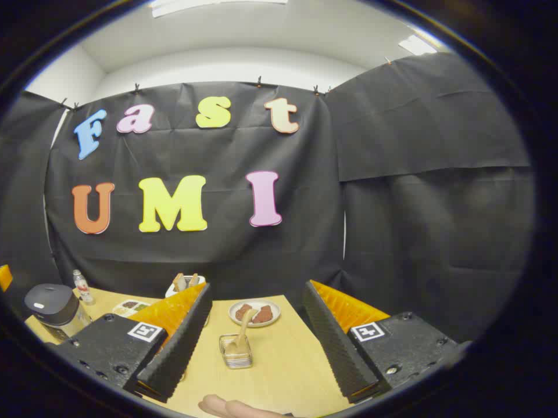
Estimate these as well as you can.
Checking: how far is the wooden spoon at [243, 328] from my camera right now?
About 15.9 in
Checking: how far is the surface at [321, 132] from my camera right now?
About 41.9 in
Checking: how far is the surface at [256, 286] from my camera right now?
About 35.7 in
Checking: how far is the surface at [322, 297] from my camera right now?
About 4.7 in
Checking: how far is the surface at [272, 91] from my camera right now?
About 39.8 in
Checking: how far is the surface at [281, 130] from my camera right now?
About 39.3 in
